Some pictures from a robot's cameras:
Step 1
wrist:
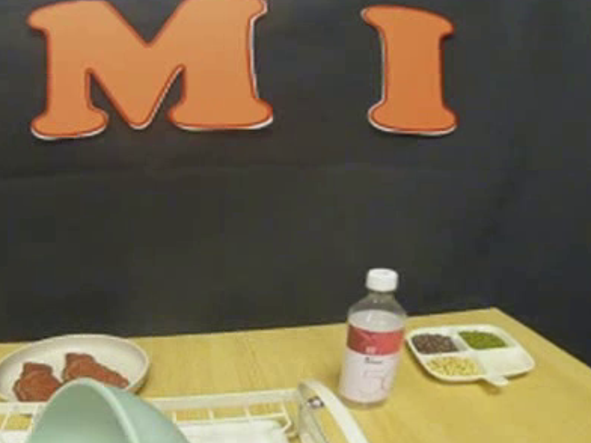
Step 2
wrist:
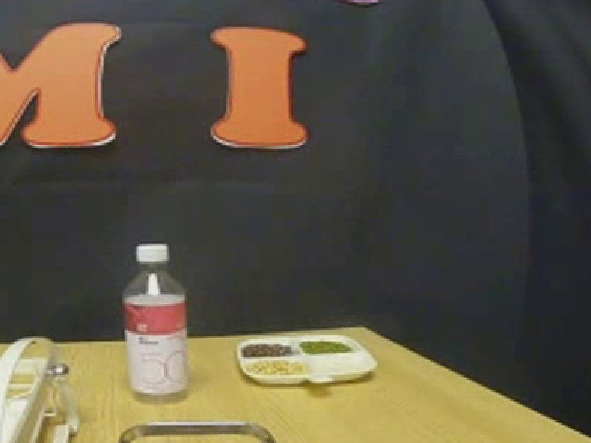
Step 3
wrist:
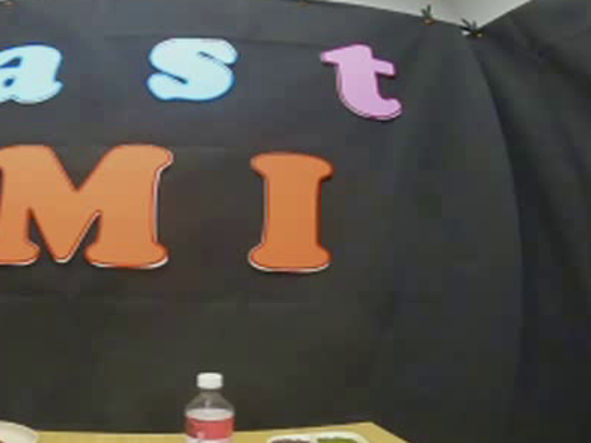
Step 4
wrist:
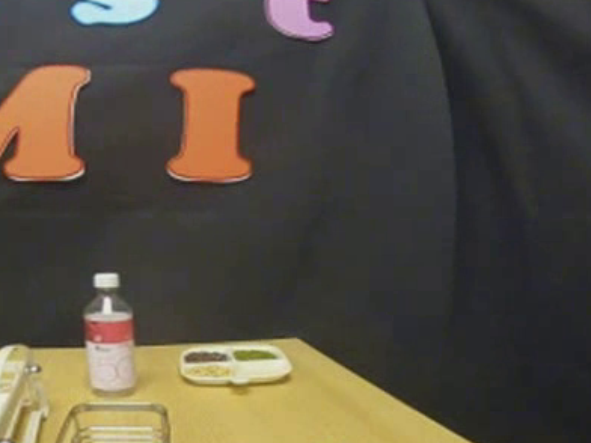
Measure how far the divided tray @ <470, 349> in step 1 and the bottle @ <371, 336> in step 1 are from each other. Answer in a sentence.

Measured point to point, the divided tray @ <470, 349> in step 1 and the bottle @ <371, 336> in step 1 are 23.1cm apart.

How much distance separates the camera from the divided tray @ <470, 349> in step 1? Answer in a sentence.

The photo places the divided tray @ <470, 349> in step 1 at a depth of 62.3cm.

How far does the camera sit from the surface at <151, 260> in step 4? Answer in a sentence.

The photo places the surface at <151, 260> in step 4 at a depth of 83.1cm.

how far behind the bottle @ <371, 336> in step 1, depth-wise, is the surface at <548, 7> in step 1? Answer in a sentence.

Subtracting the depth of the bottle @ <371, 336> in step 1 from that of the surface at <548, 7> in step 1 gives 28.8cm.

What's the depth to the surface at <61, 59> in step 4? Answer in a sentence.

The range from the camera to the surface at <61, 59> in step 4 is 79.8cm.

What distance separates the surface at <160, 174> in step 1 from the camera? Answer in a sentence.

Looking through the camera, the surface at <160, 174> in step 1 is about 68.5cm away.

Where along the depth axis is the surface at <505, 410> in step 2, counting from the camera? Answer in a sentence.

The photo places the surface at <505, 410> in step 2 at a depth of 41.3cm.

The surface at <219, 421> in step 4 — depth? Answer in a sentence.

The surface at <219, 421> in step 4 is at a depth of 47.9cm.

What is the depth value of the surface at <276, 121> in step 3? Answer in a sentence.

The surface at <276, 121> in step 3 lies at roughly 95.8cm from the camera.

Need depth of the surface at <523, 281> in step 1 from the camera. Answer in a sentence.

The camera is separated from the surface at <523, 281> in step 1 by 84.9cm.

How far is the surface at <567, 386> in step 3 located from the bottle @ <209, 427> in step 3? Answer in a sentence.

The actual distance between the surface at <567, 386> in step 3 and the bottle @ <209, 427> in step 3 is close to 71.4cm.

